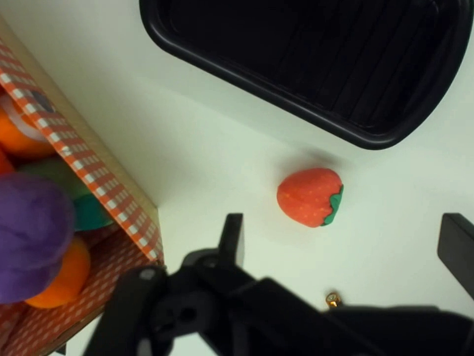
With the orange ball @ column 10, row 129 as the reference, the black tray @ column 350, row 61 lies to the right in the picture.
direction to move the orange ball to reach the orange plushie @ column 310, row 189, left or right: right
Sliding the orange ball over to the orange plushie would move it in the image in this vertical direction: down.
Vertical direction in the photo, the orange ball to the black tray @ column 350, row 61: up.
